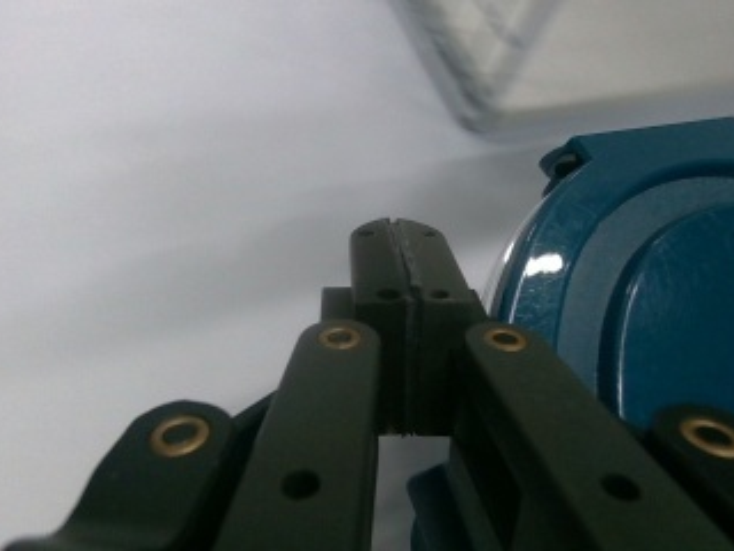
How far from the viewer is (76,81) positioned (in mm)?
163

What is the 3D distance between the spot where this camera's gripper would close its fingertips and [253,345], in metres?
0.051

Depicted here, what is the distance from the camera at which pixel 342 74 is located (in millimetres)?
190

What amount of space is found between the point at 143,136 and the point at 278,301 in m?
0.072

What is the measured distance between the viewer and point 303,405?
0.209 feet

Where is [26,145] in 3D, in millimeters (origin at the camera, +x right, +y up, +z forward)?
(-104, 39, 149)

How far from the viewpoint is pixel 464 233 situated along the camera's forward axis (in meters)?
0.170

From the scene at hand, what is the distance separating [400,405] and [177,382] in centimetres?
7.1

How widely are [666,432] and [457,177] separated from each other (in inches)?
5.16

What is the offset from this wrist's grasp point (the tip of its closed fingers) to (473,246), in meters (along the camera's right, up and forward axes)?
(0.027, 0.012, 0.056)

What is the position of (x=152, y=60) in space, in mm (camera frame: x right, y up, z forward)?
(-76, 76, 173)

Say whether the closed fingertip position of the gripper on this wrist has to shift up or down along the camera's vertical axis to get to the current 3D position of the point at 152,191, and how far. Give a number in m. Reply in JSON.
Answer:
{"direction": "up", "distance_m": 0.028}

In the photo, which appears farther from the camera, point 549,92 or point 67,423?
point 549,92

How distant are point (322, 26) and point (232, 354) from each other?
138mm

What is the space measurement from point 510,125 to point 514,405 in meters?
0.154

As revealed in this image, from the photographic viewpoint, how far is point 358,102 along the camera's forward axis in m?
0.186

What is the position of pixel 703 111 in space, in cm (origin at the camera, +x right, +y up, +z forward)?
(15.6, 7.6, 23.2)

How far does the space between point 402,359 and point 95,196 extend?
11.3 centimetres

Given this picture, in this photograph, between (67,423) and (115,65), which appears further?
(115,65)

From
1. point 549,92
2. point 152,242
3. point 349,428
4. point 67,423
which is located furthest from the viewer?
point 549,92

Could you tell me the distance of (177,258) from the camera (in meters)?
0.144

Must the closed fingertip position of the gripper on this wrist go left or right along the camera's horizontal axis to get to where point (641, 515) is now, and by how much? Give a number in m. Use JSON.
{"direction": "right", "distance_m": 0.018}

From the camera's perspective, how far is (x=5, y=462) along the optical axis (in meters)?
0.114

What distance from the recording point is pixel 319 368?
7.2cm

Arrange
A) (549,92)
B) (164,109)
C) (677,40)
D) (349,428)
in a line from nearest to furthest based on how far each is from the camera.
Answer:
(349,428) → (164,109) → (549,92) → (677,40)

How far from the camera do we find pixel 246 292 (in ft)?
0.473

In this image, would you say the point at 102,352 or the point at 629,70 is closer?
the point at 102,352
